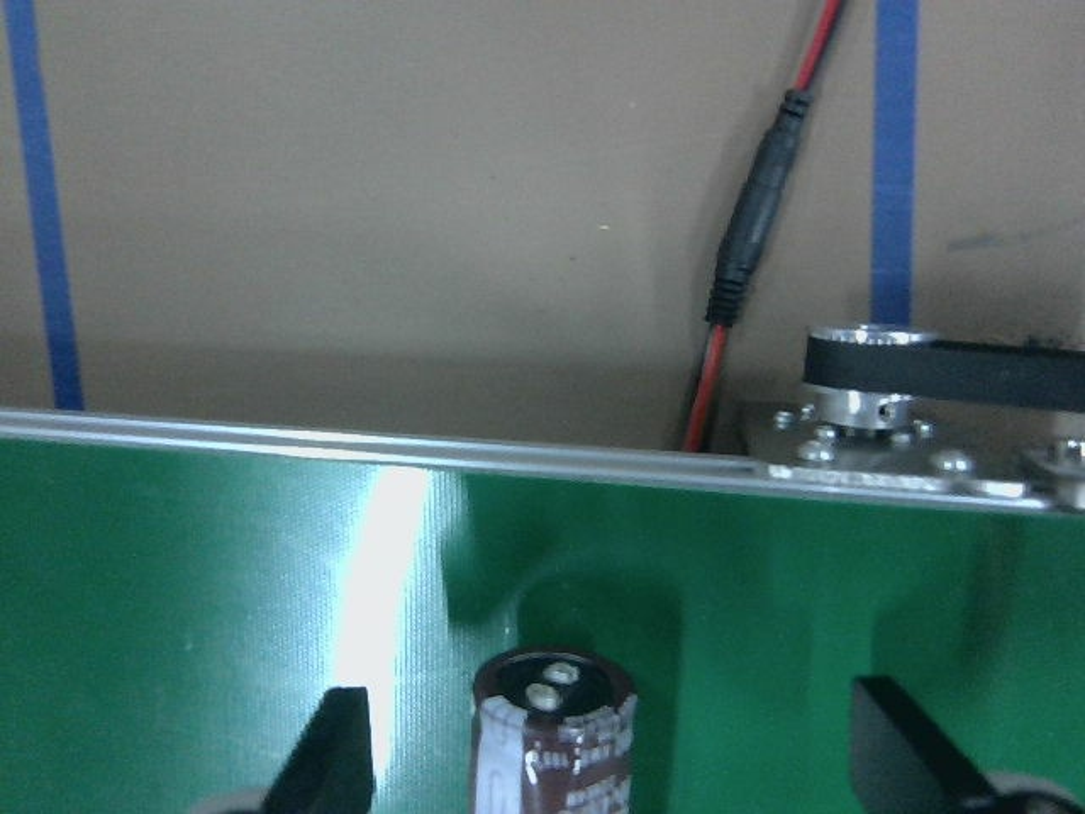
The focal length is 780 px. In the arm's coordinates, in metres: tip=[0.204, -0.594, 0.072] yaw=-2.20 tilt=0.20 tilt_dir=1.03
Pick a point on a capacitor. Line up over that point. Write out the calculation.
Capacitor: pixel (555, 711)
Going straight down, the gripper lands at: (605, 696)
Gap right in the picture: about -0.008 m
Gap up in the picture: about 0.003 m
Picture right, in the arm's axes = (cos(yaw), sin(yaw)) = (cos(-2.20), sin(-2.20)) = (-0.589, -0.808)
Picture up, in the arm's axes = (-sin(yaw), cos(yaw)) = (0.808, -0.589)
Move = gap right * picture right + gap up * picture up = -0.008 * (-0.589, -0.808) + 0.003 * (0.808, -0.589) = (0.007, 0.005) m
New position = tip + move = (0.204, -0.594) + (0.007, 0.005) = (0.211, -0.589) m
Distance to move = sqrt(0.007^2 + 0.005^2) = 0.009 m
Lined up before moving (within 0.02 m)? 0.009 < 0.02, so yes
